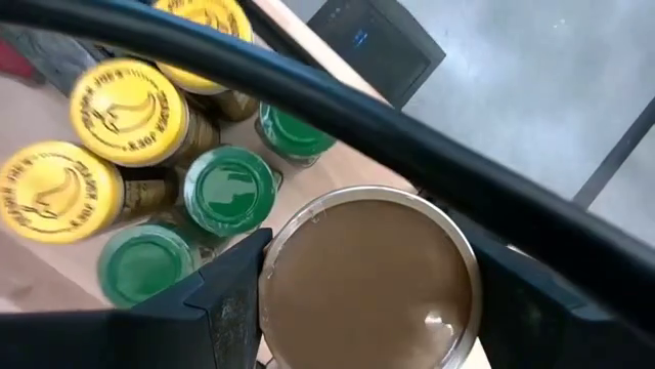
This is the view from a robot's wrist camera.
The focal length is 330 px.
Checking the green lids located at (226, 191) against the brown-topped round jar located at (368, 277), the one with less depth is the brown-topped round jar.
